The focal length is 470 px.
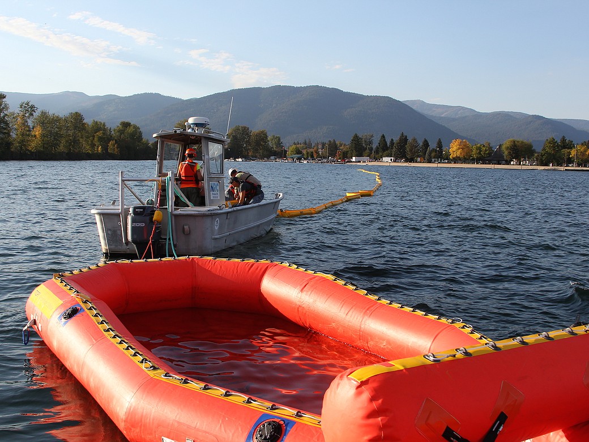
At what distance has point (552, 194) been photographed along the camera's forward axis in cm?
3804

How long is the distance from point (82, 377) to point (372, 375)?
315cm

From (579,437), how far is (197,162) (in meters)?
9.88

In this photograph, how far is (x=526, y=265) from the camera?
11.6 m

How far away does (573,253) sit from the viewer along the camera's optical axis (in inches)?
525

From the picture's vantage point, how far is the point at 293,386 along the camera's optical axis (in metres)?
5.24

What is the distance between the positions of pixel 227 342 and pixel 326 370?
153 cm

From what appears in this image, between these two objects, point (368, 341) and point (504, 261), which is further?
point (504, 261)

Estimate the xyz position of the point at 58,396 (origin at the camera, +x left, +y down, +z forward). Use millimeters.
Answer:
(2475, 1845, 4956)

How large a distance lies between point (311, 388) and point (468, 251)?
30.2 ft

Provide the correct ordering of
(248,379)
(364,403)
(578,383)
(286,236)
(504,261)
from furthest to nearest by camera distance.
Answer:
(286,236), (504,261), (248,379), (578,383), (364,403)

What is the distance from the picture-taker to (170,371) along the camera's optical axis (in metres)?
4.15

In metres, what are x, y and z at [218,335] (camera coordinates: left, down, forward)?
(1.07, 1.62, 6.66)

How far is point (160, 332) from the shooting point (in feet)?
22.0

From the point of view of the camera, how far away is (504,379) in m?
3.07

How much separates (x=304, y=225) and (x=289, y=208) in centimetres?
652

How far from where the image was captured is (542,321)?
766 centimetres

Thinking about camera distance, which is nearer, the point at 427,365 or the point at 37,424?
the point at 427,365

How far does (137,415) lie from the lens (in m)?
3.79

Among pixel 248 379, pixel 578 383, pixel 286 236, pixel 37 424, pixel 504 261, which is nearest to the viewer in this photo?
pixel 578 383

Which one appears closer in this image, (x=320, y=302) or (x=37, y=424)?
(x=37, y=424)

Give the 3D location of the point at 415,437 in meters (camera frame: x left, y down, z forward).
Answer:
(-0.70, 1.25, 2.73)

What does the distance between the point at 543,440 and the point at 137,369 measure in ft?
10.7
